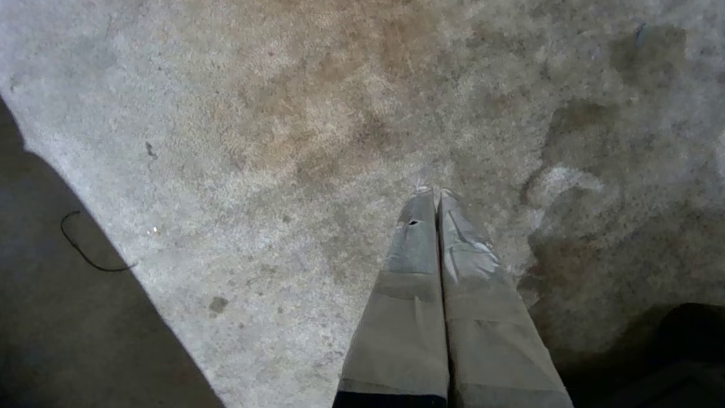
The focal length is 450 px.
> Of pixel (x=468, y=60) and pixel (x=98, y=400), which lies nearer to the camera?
pixel (x=468, y=60)
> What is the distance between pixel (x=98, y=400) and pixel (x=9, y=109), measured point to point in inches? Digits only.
14.1
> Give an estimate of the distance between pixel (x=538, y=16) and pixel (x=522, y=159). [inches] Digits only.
5.5
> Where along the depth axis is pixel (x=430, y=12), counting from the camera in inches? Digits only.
17.6
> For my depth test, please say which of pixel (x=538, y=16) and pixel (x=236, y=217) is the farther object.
pixel (x=236, y=217)
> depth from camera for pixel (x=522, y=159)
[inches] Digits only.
18.3
